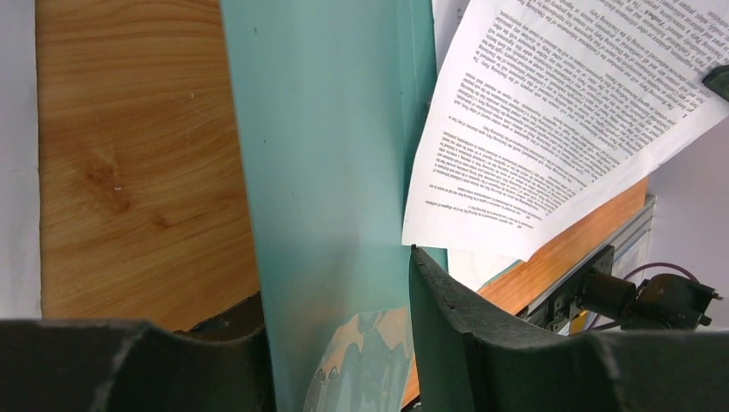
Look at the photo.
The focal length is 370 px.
State the lateral offset of the sheet near (19, 96) with respect to the gripper tips. [inches]
left by 5.7
Determine the axial distance between the fingertips and the sheet near (19, 96). [inches] Just the number.
2.0
